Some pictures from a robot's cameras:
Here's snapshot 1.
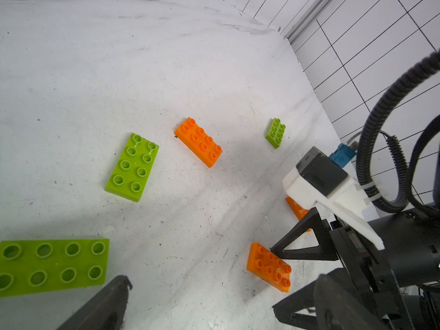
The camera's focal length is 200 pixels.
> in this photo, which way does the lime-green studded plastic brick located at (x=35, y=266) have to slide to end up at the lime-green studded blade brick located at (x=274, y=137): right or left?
right
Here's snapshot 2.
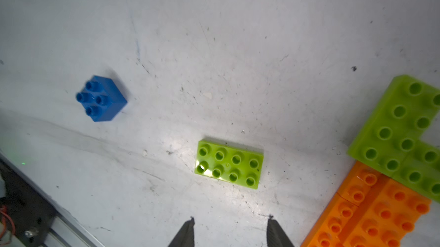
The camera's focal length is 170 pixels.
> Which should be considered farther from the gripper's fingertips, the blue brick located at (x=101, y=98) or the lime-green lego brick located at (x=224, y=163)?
blue brick
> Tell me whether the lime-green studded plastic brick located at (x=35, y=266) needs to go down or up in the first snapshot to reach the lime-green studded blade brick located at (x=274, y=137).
up
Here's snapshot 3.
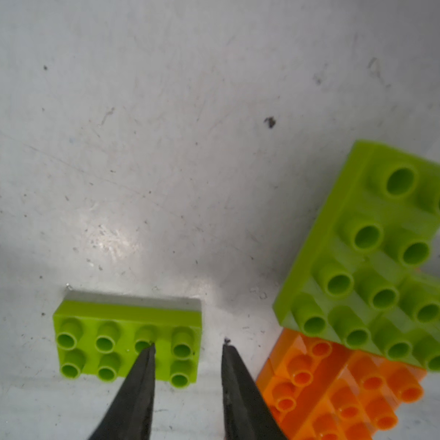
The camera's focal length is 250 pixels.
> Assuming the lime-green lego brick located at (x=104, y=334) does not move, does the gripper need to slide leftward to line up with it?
Yes
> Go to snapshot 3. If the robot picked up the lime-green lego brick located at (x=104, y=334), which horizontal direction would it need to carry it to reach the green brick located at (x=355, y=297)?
right
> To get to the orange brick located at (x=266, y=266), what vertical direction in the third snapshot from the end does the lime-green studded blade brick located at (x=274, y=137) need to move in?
down
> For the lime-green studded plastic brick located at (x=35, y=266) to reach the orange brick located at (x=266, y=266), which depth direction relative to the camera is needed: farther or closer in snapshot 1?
farther
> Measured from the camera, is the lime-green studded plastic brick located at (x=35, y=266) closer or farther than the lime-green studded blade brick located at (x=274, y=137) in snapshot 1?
closer
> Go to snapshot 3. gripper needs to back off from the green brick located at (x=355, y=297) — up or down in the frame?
down
